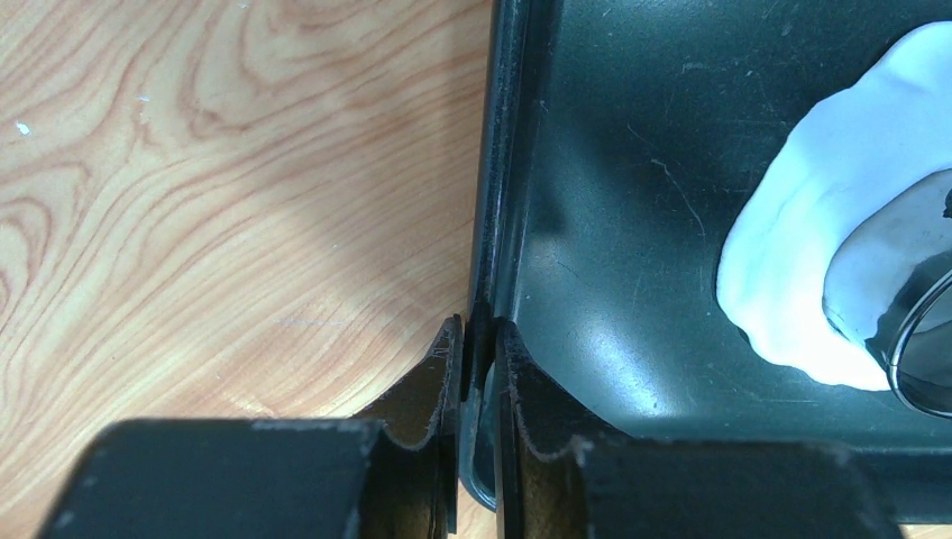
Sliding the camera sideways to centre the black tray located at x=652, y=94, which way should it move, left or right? right
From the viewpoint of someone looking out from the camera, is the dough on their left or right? right
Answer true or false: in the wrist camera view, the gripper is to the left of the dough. true
